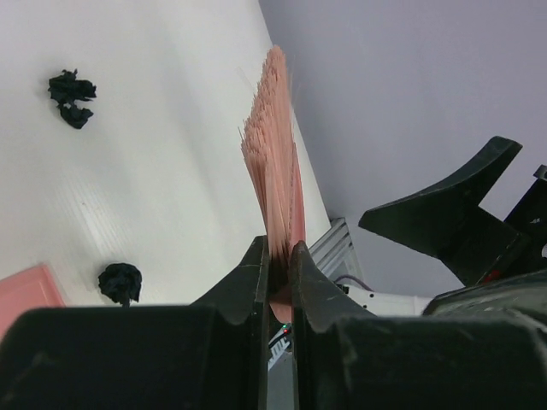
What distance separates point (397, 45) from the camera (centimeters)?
64.8
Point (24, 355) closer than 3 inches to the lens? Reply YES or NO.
YES
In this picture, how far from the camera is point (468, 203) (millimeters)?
240
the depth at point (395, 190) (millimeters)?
766
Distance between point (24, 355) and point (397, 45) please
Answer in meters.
0.744
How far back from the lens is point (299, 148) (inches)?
30.5
